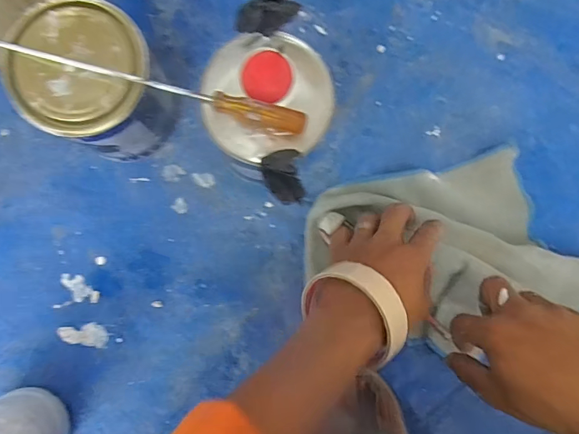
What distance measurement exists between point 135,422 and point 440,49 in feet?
1.67

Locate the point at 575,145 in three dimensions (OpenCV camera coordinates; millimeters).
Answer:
(302, -76, 468)

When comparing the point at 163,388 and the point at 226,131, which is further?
the point at 163,388

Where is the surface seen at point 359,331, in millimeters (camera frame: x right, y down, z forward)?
(49, 80, 299)

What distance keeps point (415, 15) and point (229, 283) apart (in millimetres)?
350

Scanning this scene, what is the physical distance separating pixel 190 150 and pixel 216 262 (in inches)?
4.86

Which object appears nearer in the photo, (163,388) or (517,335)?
(517,335)

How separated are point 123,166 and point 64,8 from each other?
6.34 inches

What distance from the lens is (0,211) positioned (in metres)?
0.42

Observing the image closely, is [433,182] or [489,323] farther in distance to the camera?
[433,182]

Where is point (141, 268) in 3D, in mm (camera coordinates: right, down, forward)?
(-158, 55, 434)

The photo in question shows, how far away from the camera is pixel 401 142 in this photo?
454 mm

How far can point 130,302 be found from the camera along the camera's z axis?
0.43 meters

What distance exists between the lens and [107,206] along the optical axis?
1.426 feet

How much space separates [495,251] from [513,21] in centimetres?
25.1

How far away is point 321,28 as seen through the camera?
1.479 feet

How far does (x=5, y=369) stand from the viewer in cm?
41.6

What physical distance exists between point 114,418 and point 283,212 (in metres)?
0.28

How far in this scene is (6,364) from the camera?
41.7cm

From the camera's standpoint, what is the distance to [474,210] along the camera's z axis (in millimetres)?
443

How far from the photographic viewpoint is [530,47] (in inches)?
18.28
